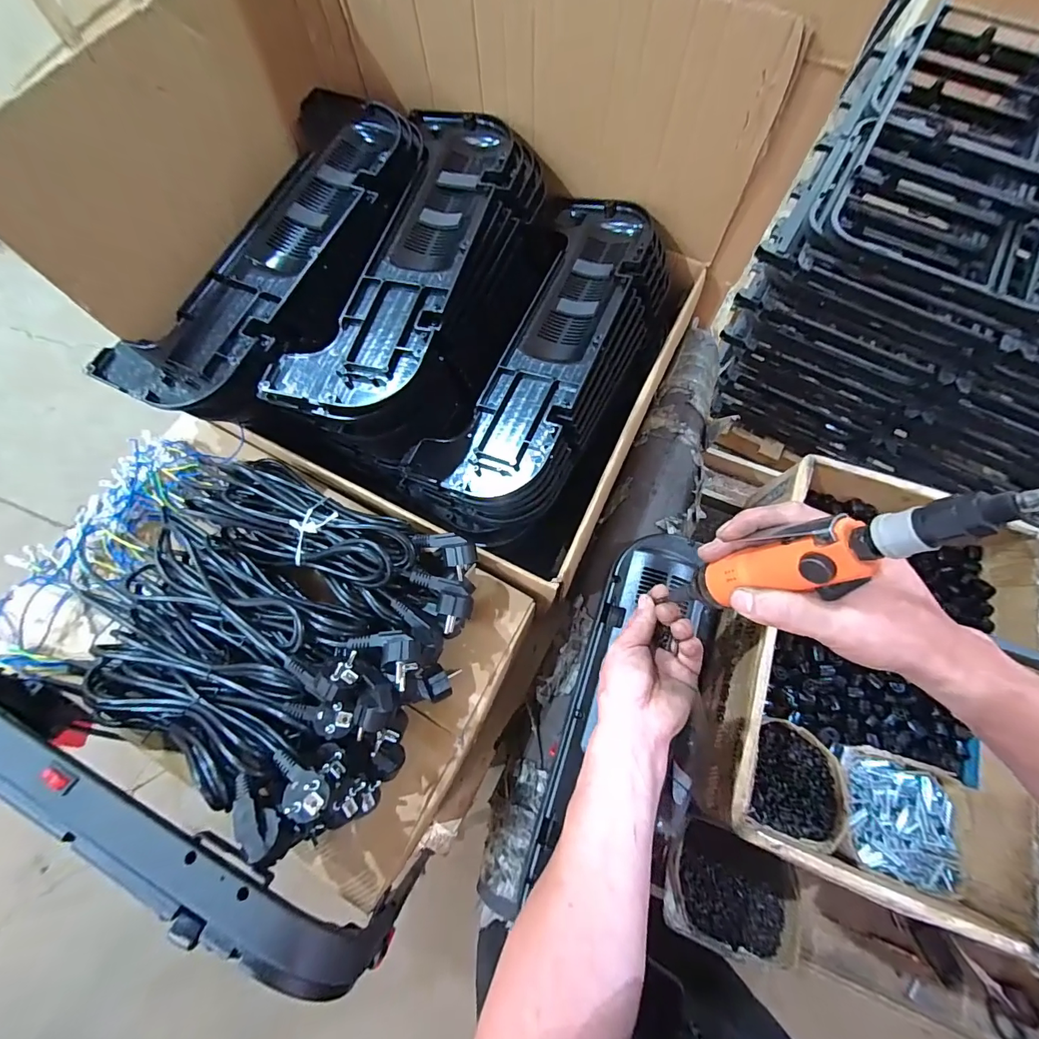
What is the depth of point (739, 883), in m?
0.560
